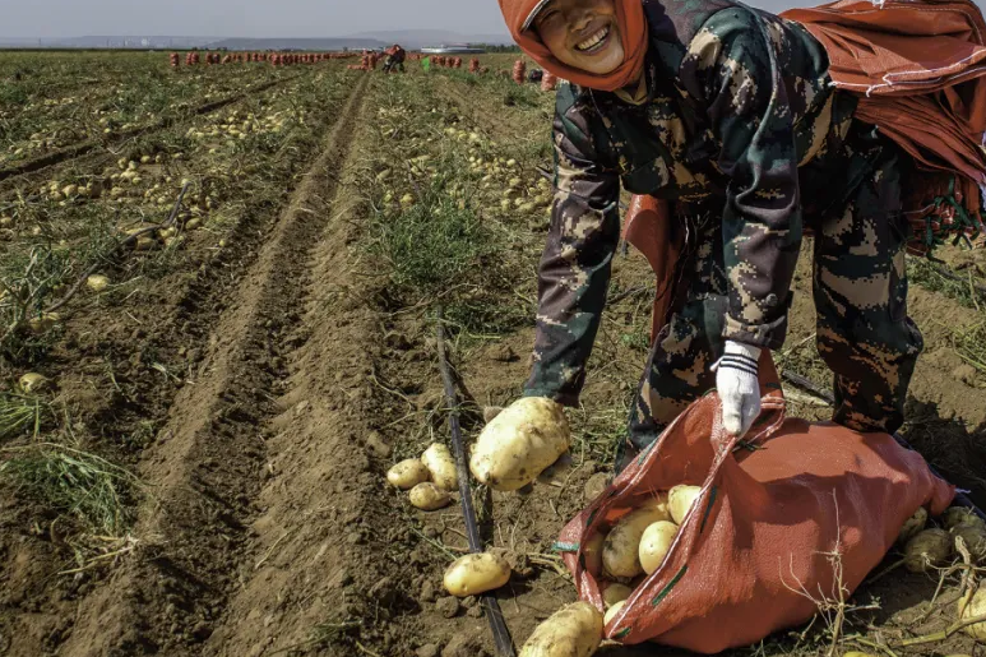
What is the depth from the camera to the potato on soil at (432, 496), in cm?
244.7
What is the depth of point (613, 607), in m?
1.799
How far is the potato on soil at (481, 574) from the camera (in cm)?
202.7
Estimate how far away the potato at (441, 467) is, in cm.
254.3
